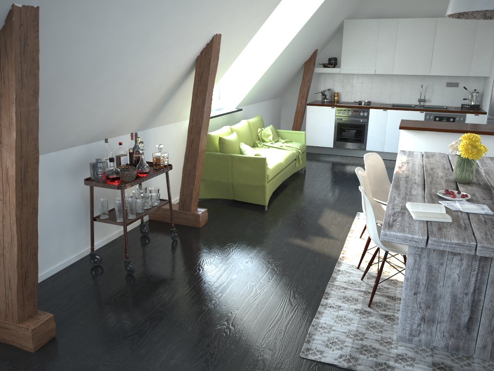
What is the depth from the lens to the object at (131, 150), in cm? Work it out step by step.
Edge pixels: (132, 132), (130, 164)
Physical span across the line of sight ≈ 28.3 cm
Span in the image = sqrt((132 - 130)^2 + (164 - 132)^2) = 32 px
Focal length ≈ 430 px
Distance from the camera = focal length * physical span / span in the image = 430 * 28.3 / 32 = 380.3 cm
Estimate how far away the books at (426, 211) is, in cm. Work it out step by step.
Edge pixels: (406, 203), (451, 221)
Physical span across the line of sight ≈ 28.9 cm
Span in the image = sqrt((451 - 406)^2 + (221 - 203)^2) = 48 px
Distance from the camera = focal length * physical span / span in the image = 430 * 28.9 / 48 = 258.9 cm
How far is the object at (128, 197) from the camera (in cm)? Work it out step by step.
Edge pixels: (126, 193), (127, 208)
Physical span across the line of sight ≈ 13.3 cm
Span in the image = sqrt((127 - 126)^2 + (208 - 193)^2) = 15 px
Distance from the camera = focal length * physical span / span in the image = 430 * 13.3 / 15 = 381.3 cm
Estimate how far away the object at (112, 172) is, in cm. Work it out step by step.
Edge pixels: (112, 157), (113, 184)
Physical span across the line of sight ≈ 20.7 cm
Span in the image = sqrt((113 - 112)^2 + (184 - 157)^2) = 27 px
Distance from the camera = focal length * physical span / span in the image = 430 * 20.7 / 27 = 329.7 cm
